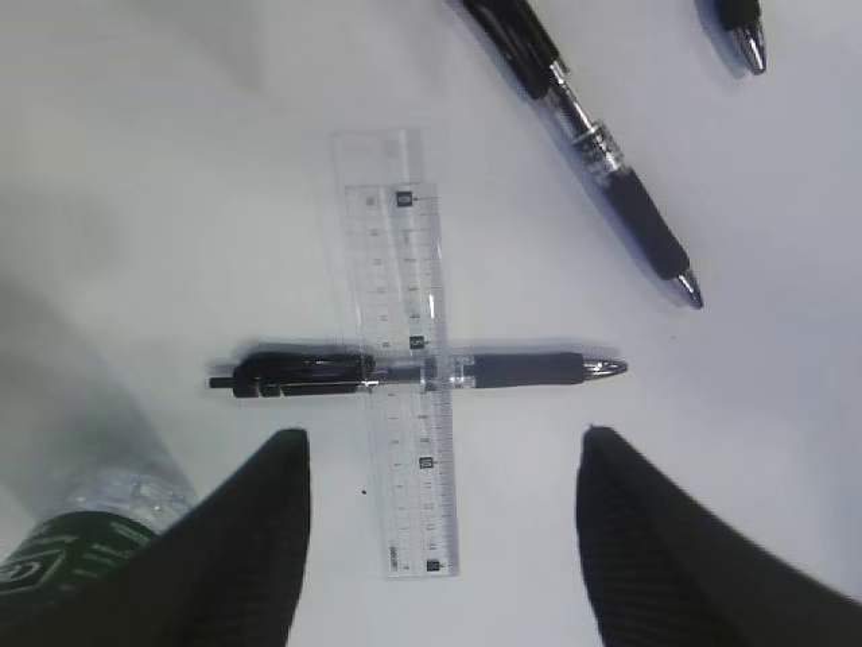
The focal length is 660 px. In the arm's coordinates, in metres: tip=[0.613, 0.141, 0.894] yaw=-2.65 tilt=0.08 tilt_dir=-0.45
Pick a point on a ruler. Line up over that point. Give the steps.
Ruler: at (393, 219)
Spot straight below the gripper: (457, 293)
Gap right in the image ≈ -0.022 m
Gap up in the image ≈ 0.027 m
Image right, in the arm's axes = (cos(yaw), sin(yaw)) = (cos(-2.65), sin(-2.65)) = (-0.882, -0.472)
Image up, in the arm's axes = (-sin(yaw), cos(yaw)) = (0.472, -0.882)
Move = gap right * image right + gap up * image up = -0.022 * (-0.882, -0.472) + 0.027 * (0.472, -0.882) = (0.032, -0.013) m
New position = tip + move = (0.613, 0.141) + (0.032, -0.013) = (0.645, 0.128) m
Distance to move = sqrt(0.032^2 + (-0.013)^2) = 0.035 m
Lined up already (within 0.02 m)? 0.035 >= 0.02, so no
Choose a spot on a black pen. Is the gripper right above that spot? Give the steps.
Black pen: at (744, 20)
Spot straight below the gripper: (457, 293)
Gap right in the image ≈ 0.084 m
Gap up in the image ≈ 0.087 m
Image right, in the arm's axes = (cos(yaw), sin(yaw)) = (cos(-2.65), sin(-2.65)) = (-0.882, -0.472)
Image up, in the arm's axes = (-sin(yaw), cos(yaw)) = (0.472, -0.882)
Move = gap right * image right + gap up * image up = 0.084 * (-0.882, -0.472) + 0.087 * (0.472, -0.882) = (-0.033, -0.116) m
New position = tip + move = (0.613, 0.141) + (-0.033, -0.116) = (0.580, 0.025) m
Distance to move = sqrt((-0.033)^2 + (-0.116)^2) = 0.121 m
Lined up (within 0.02 m)? 0.121 >= 0.02, so no
